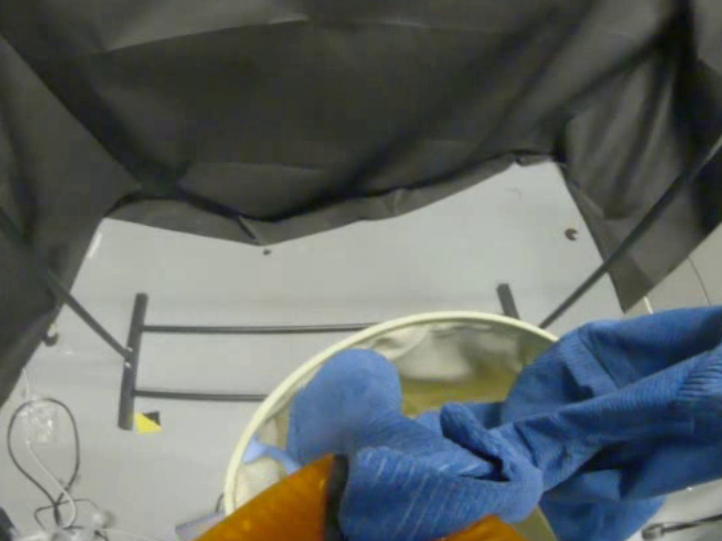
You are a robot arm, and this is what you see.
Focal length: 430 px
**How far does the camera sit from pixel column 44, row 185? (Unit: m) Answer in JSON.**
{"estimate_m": 0.732}

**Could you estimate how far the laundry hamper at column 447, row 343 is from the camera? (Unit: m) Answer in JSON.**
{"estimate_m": 0.458}

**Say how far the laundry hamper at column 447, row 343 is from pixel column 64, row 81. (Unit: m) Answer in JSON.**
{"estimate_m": 0.938}

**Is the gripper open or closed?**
It looks closed on the blue fabric.

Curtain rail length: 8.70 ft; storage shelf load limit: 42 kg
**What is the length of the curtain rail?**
8.70 ft

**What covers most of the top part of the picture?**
It is a dark, creased sheet of material.

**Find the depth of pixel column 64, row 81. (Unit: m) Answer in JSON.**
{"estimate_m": 0.660}

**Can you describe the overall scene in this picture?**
A blue ribbed fabric item is held by an orange gripper over a round, pale-rimmed container. Below is a light grey surface with a black metal frame and some cables on it, and dark sheeting hangs across the top of the view.

